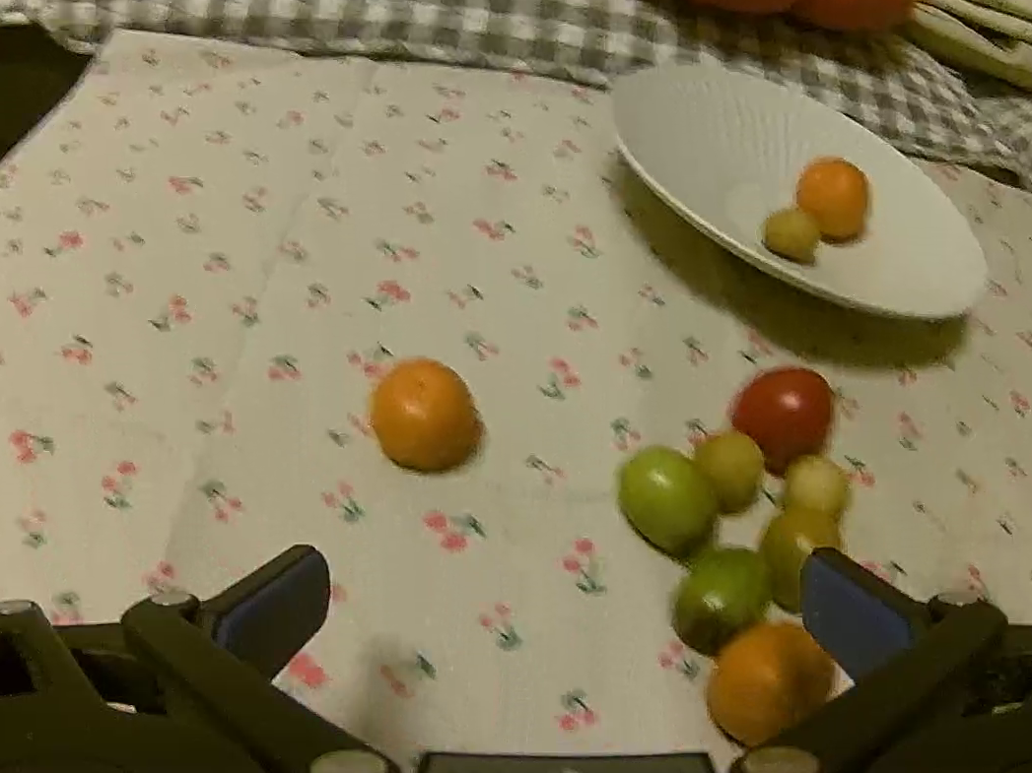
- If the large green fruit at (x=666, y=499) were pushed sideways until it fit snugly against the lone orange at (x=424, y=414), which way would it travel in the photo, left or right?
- left
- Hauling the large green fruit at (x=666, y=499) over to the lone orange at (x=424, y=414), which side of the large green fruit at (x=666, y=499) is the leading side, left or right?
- left
